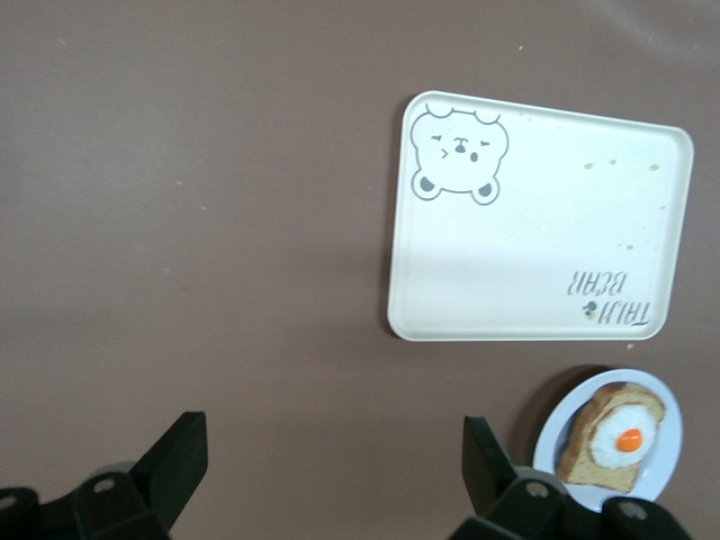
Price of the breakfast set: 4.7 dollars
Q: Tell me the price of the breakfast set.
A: 4.7 dollars
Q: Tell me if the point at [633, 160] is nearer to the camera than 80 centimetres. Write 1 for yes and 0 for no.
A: 1
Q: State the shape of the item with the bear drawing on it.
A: Rectangle with rounded corners
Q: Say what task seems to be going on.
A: A gripper seems to be positioned to handle the food or dishes below it, though it isn't holding anything yet.
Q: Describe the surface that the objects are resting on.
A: The objects are on a plain, smooth brown surface with a few small specks on it.
